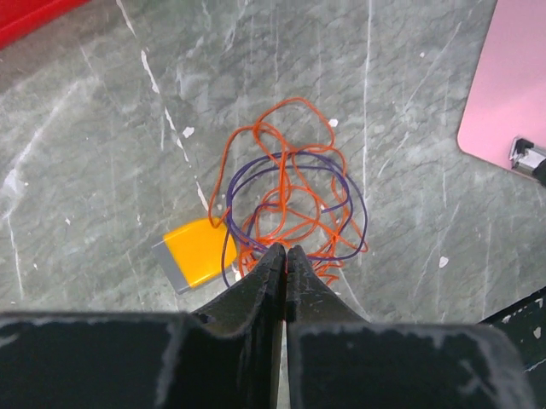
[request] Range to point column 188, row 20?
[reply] 27.1 centimetres
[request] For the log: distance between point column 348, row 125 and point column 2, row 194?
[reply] 25.3 centimetres
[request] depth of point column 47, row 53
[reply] 26.0 centimetres
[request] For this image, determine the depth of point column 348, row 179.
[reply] 30.0 centimetres
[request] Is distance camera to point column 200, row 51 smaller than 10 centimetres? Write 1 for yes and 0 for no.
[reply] 0
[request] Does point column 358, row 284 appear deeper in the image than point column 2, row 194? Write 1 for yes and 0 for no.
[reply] 1
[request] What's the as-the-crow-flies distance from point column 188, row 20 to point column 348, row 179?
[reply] 17.0 centimetres
